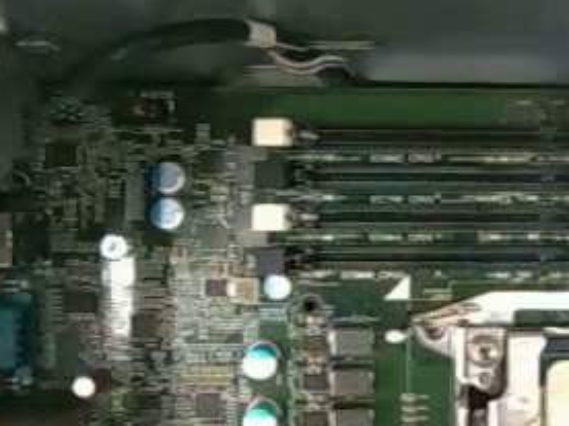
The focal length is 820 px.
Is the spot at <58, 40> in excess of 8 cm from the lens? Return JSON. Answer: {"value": true}
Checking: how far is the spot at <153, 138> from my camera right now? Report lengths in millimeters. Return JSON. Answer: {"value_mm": 217}
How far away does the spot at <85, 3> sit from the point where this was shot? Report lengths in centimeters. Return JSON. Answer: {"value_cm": 14.3}
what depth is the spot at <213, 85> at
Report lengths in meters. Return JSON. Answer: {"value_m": 0.215}
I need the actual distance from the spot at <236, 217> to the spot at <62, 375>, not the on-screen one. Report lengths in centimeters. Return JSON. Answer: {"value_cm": 6.2}
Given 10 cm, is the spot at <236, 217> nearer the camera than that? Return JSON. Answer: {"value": false}
